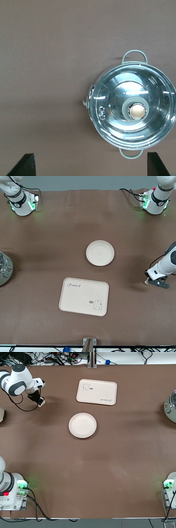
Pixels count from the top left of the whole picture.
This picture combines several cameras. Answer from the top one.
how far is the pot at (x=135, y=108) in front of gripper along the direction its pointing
approx. 11.8 inches
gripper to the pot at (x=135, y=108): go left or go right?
right
